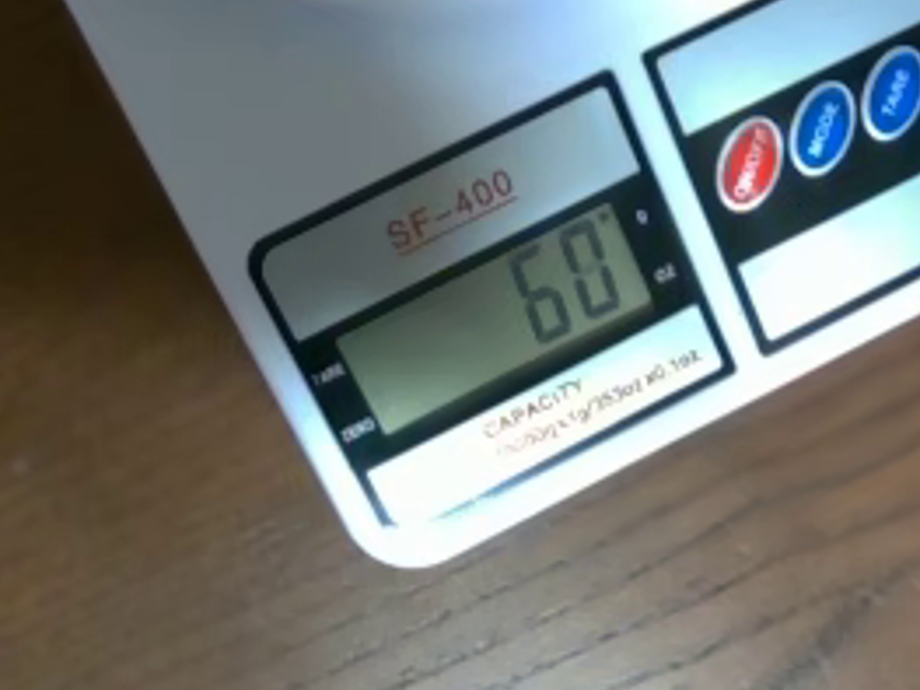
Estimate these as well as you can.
How far from the camera would you say the display is?
Answer:
19.2 cm
Looking at the display, how wide is it?
Answer:
1.8 cm
Next: overall length of the display.
Answer:
5.0 cm
Range to the white digital scale?
Answer:
18.7 cm
